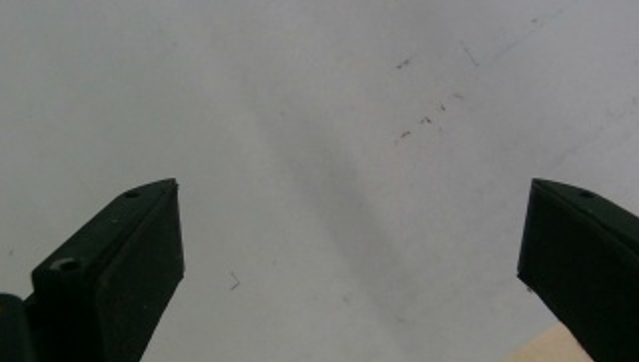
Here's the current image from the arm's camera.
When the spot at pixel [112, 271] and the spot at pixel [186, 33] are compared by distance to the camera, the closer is the spot at pixel [112, 271].
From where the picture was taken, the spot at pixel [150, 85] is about 8 inches away.
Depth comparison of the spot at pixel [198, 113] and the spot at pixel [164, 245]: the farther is the spot at pixel [198, 113].
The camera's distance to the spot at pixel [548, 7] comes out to 8 inches.
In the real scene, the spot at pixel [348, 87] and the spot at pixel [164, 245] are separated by 5 inches, point to point.
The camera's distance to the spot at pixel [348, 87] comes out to 8 inches.
